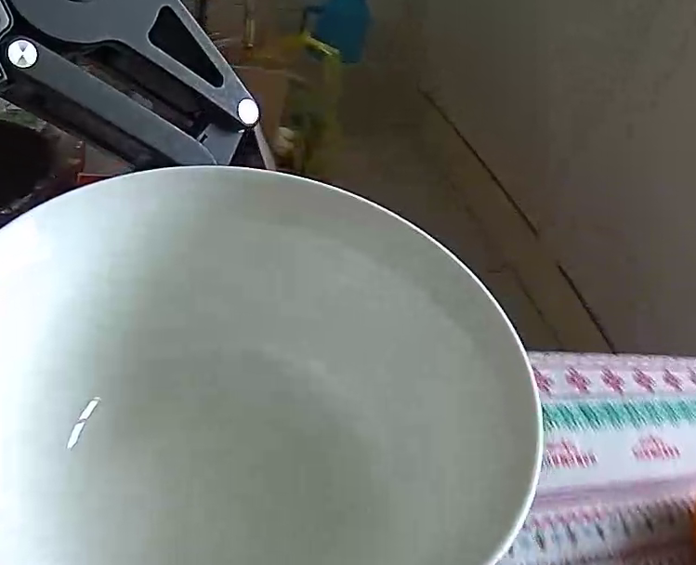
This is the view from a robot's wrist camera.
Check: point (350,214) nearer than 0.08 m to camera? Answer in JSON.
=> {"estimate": false}
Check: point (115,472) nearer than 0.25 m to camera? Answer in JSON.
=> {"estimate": true}
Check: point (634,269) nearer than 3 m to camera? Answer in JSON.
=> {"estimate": true}
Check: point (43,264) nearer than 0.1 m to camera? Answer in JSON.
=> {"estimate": false}
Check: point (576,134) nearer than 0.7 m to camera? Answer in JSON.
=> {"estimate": false}
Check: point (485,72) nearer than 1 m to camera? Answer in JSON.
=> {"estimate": false}
